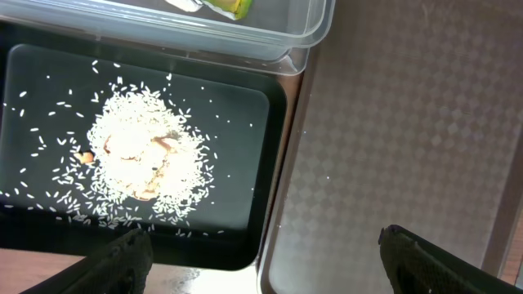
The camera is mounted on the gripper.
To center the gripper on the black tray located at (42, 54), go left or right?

left

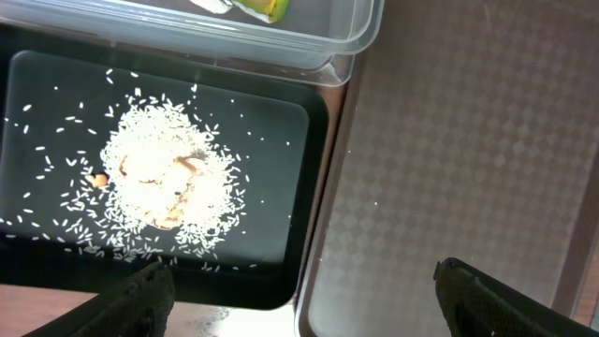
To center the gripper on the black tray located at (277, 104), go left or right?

left

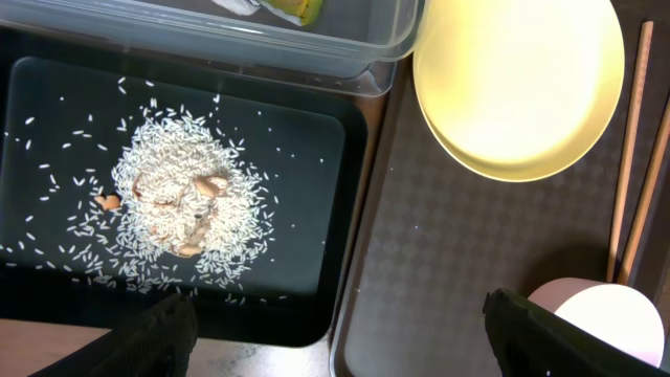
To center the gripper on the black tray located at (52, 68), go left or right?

left

